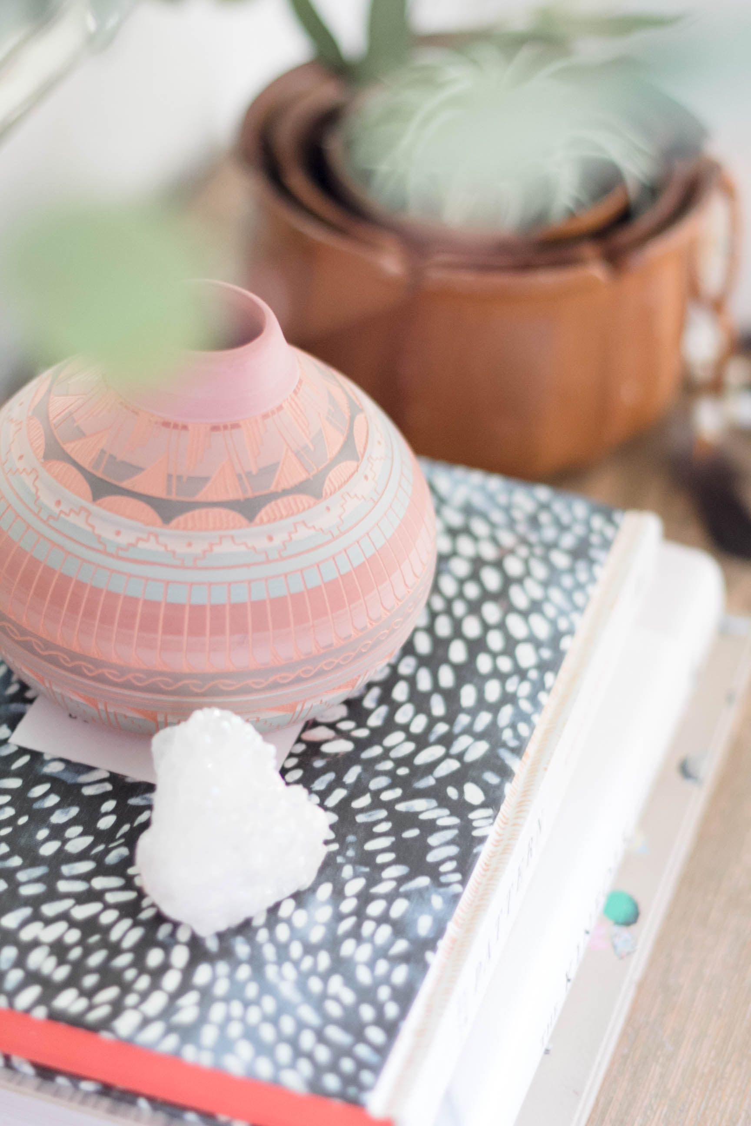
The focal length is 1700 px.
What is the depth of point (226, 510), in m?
0.447
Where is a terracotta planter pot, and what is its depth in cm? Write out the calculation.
Location: (467, 311)
Opposite edges: (258, 223), (677, 385)
Apparent size = sqrt((677 - 258)^2 + (385 - 223)^2) = 449 px
Physical size ≈ 17.0 cm
Depth = focal length * physical size / apparent size = 1700 * 17.0 / 449 = 64.4 cm
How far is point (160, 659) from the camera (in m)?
0.447
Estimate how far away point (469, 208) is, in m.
0.632
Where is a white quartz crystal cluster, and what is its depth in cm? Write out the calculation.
Location: (224, 826)
Opposite edges: (211, 708), (235, 925)
Apparent size = sqrt((235 - 211)^2 + (925 - 708)^2) = 218 px
Physical size ≈ 5.6 cm
Depth = focal length * physical size / apparent size = 1700 * 5.6 / 218 = 43.7 cm
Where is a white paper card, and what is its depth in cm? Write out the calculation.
Location: (104, 741)
Opposite edges: (14, 734), (286, 754)
Apparent size = sqrt((286 - 14)^2 + (754 - 734)^2) = 273 px
Physical size ≈ 8.0 cm
Depth = focal length * physical size / apparent size = 1700 * 8.0 / 273 = 49.8 cm
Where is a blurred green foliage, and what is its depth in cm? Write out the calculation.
Location: (111, 288)
Opposite edges: (6, 268), (208, 311)
Apparent size = sqrt((208 - 6)^2 + (311 - 268)^2) = 207 px
Physical size ≈ 5.2 cm
Depth = focal length * physical size / apparent size = 1700 * 5.2 / 207 = 42.7 cm
